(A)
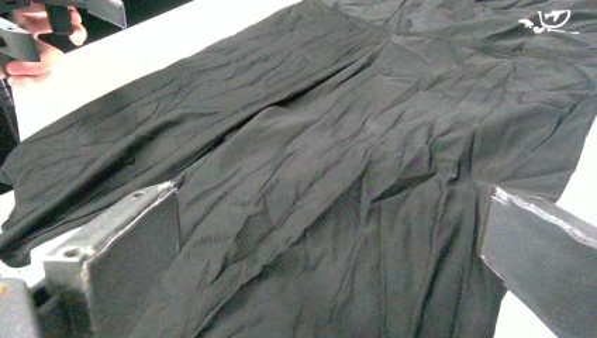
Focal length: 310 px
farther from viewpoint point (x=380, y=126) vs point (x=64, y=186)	point (x=64, y=186)
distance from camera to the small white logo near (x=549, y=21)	250 mm
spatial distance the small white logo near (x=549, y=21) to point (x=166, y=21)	488 mm
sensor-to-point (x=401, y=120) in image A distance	213 mm
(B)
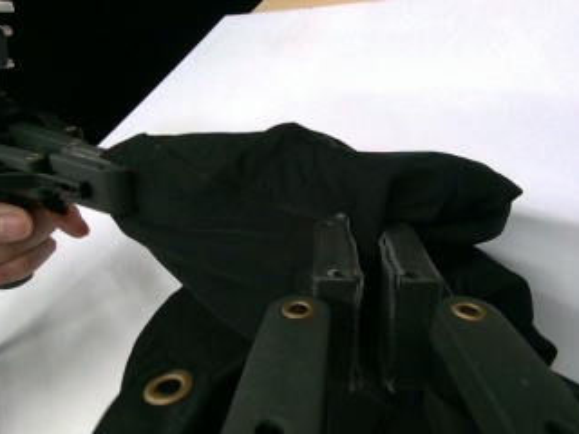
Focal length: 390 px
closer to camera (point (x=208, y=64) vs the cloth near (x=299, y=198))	the cloth near (x=299, y=198)
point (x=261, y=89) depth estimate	418 mm
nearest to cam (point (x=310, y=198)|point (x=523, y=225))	point (x=310, y=198)
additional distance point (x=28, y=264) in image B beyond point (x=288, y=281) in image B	122 mm
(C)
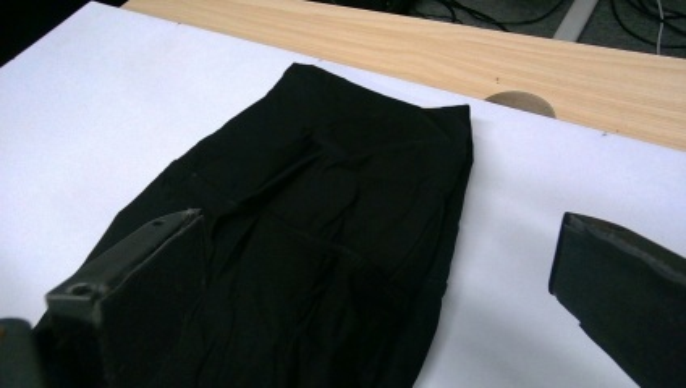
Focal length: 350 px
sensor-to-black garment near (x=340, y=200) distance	177 mm
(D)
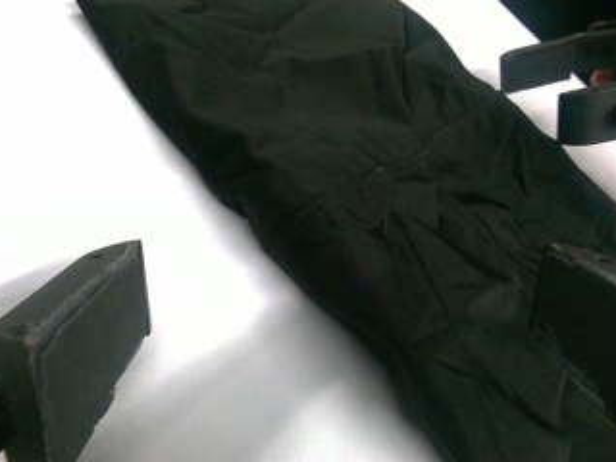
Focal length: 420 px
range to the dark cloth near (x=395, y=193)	143 mm
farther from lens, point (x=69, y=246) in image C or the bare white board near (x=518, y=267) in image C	point (x=69, y=246) in image C
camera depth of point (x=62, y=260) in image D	106 mm
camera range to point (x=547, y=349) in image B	139 mm
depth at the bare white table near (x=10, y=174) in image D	112 mm
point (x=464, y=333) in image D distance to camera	138 mm
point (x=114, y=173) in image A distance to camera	237 mm
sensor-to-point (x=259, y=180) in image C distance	196 mm
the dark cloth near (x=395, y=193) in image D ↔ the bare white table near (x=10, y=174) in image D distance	115 mm
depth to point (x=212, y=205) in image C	194 mm
